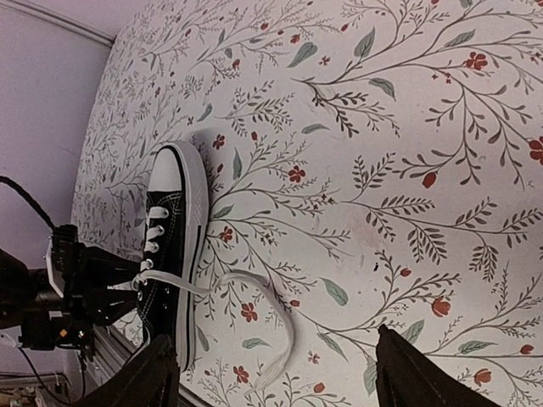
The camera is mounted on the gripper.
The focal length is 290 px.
Is the surface at [162, 69] further back in the scene than the surface at [182, 393]? (Y/N) Y
Is the surface at [125, 311] further back in the scene than the surface at [428, 224]? (Y/N) Y
Is the surface at [369, 128] further back in the scene than the surface at [198, 14]? (Y/N) N
How far away does the surface at [383, 354] sit from the point where this was shot (centimetres)? Answer in a sentence. The picture puts the surface at [383, 354] at a depth of 8.6 centimetres.
